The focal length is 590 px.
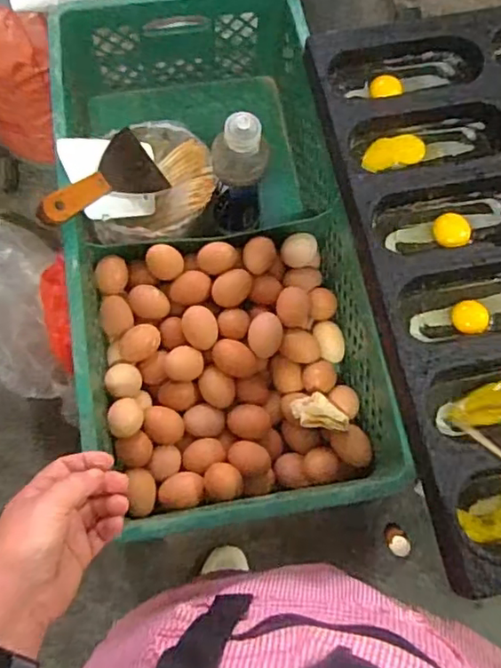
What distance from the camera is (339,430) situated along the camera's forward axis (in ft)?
2.287

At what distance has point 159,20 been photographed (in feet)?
2.624

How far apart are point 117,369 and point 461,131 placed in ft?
1.604

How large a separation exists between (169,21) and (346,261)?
0.445 metres

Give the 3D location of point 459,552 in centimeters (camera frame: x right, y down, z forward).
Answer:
(17.9, 18.5, 53.3)

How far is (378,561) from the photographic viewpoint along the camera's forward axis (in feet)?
4.220

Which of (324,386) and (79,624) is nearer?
(324,386)

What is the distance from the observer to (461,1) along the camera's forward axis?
79.0cm

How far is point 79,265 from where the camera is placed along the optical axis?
2.093 feet

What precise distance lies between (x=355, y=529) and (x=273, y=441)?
0.645 m

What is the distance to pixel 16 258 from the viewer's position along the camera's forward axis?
1.246 metres

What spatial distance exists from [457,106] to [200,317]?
15.33 inches

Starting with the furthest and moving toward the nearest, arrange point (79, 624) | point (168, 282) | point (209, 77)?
point (79, 624)
point (209, 77)
point (168, 282)

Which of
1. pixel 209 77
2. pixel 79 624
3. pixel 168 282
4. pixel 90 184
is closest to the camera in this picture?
pixel 90 184

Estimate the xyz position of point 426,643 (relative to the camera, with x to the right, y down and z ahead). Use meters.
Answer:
(0.133, 0.232, 0.477)

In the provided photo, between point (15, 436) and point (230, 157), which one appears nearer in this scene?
point (230, 157)

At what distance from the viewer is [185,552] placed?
49.68 inches

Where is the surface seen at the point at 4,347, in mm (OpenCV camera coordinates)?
(-496, 22, 1181)

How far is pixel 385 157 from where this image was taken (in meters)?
0.662

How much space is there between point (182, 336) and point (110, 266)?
4.79 inches

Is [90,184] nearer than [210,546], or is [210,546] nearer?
[90,184]

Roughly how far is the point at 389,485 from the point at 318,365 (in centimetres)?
18.2

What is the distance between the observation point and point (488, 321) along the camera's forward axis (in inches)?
24.28
